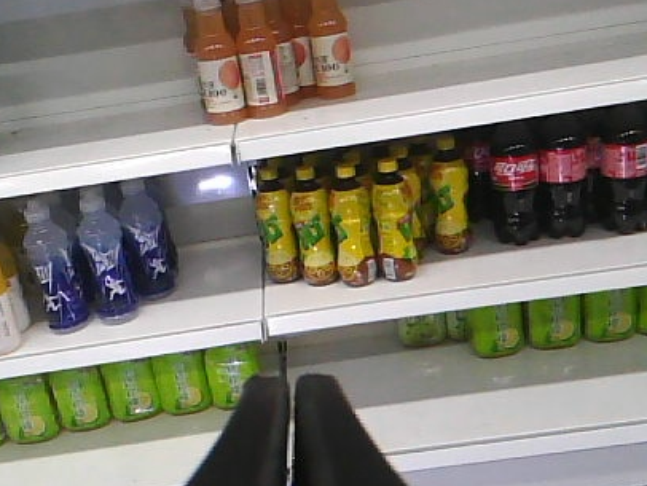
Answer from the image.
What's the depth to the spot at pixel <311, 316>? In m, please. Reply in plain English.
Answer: Seen from the camera, the spot at pixel <311, 316> lies at a depth of 1.26 m.
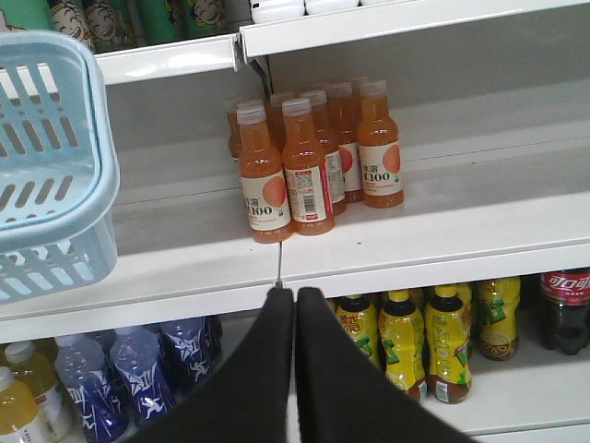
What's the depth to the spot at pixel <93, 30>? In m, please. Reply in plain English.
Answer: Seen from the camera, the spot at pixel <93, 30> lies at a depth of 0.63 m.
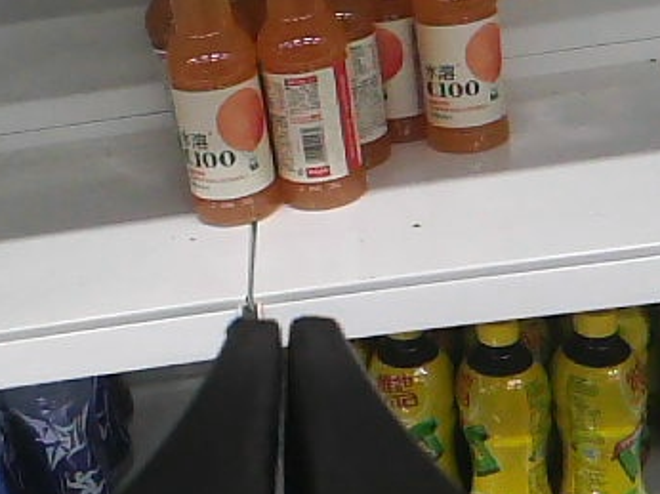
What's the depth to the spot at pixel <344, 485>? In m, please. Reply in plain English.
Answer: Seen from the camera, the spot at pixel <344, 485> lies at a depth of 0.08 m.
